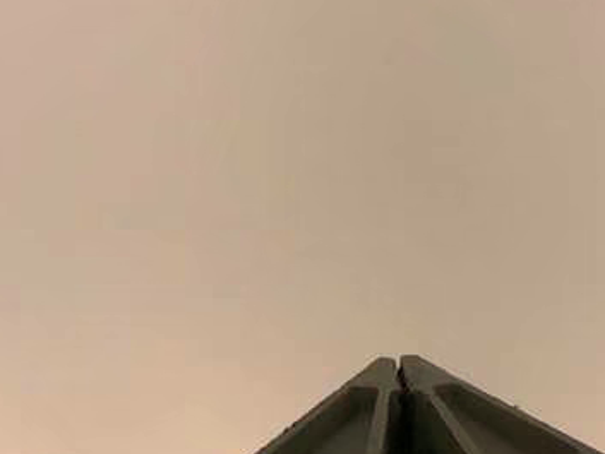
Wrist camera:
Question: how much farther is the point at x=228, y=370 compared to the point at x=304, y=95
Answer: It's 8.6 cm deeper.

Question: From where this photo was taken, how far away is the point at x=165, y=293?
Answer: Approximately 61.0 cm.

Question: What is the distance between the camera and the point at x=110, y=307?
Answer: That's 61.9 cm.

